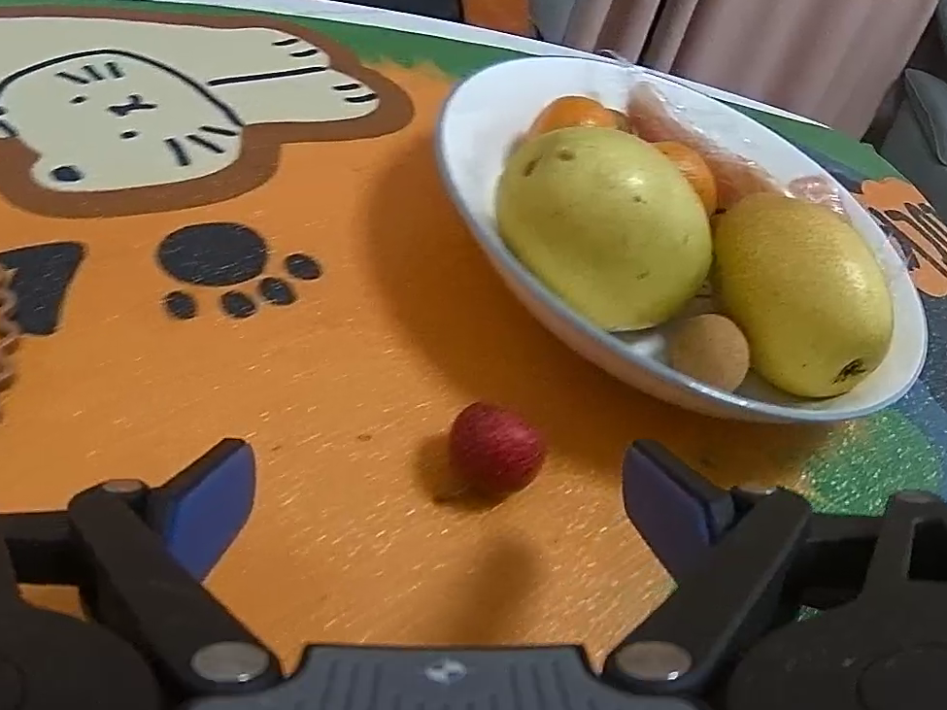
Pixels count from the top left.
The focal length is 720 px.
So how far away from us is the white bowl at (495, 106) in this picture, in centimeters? 27.9 centimeters
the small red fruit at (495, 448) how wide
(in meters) 0.024 meters
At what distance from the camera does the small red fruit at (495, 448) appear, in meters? 0.176 meters
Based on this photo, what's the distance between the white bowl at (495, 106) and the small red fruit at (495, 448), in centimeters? 15.1 centimeters
